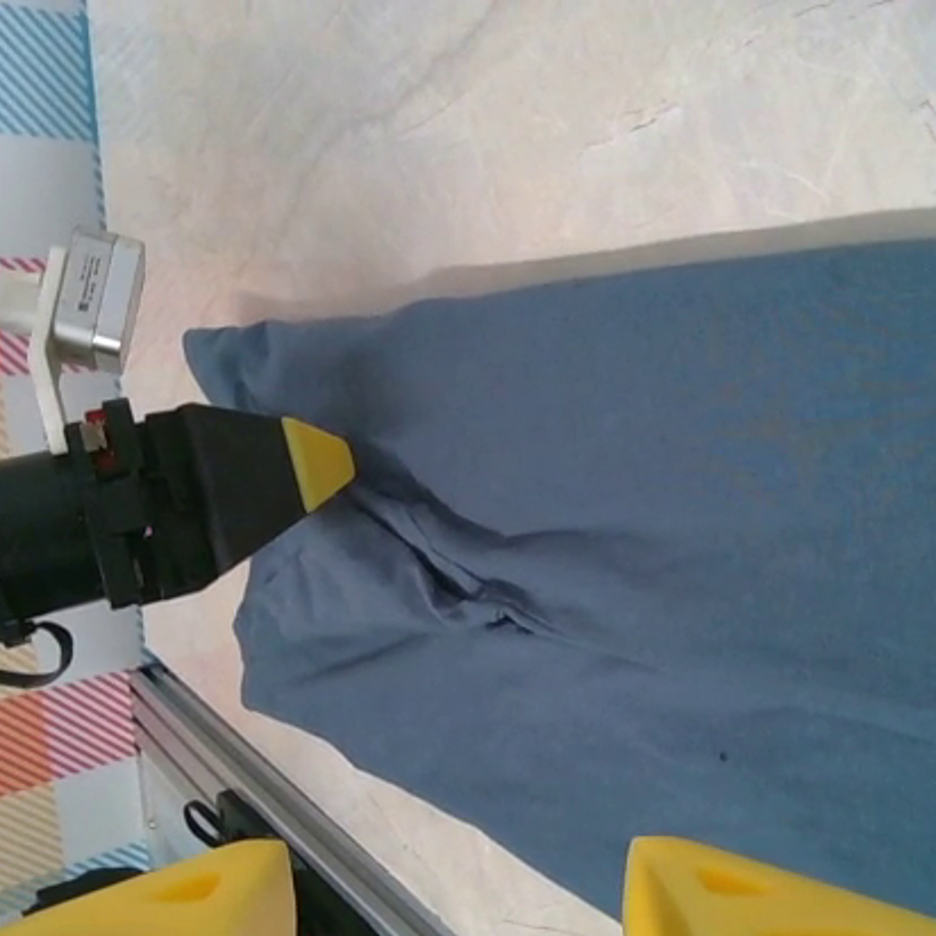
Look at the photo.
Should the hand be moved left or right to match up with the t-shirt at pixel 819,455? Right.
